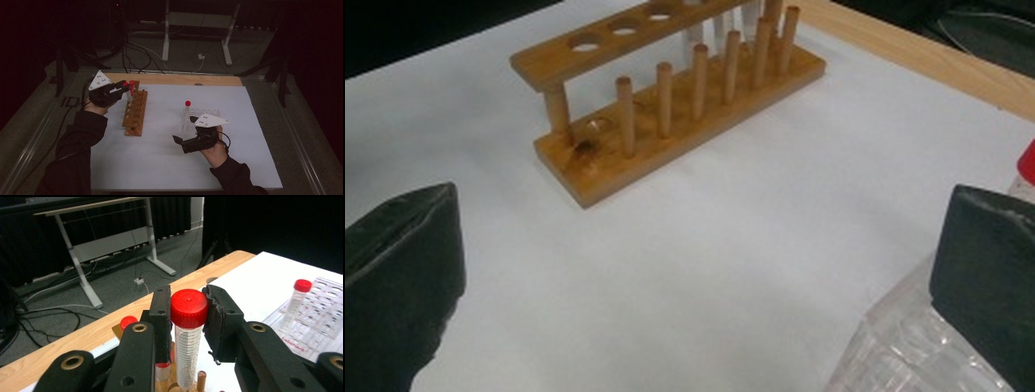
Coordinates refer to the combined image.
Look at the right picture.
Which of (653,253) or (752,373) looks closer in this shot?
(752,373)

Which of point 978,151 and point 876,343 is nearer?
point 876,343

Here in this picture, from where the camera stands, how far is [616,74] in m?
0.415

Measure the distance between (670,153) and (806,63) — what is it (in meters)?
0.150

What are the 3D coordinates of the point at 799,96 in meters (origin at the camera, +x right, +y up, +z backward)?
(0.088, 0.081, -0.396)

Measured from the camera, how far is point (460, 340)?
0.806 feet

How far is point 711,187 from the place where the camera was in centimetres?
32.6

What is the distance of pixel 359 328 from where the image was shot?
57mm

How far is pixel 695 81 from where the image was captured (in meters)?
0.322

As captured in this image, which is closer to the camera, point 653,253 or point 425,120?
point 653,253

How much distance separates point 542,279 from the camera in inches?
10.75

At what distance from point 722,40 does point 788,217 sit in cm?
15.1

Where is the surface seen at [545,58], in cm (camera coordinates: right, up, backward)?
(-8.7, 8.2, -27.7)

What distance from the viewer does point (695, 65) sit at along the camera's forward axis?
1.028 feet

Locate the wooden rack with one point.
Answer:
(681, 76)

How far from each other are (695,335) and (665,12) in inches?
8.40

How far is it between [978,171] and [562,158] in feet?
0.922

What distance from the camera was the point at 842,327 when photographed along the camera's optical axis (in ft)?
0.858
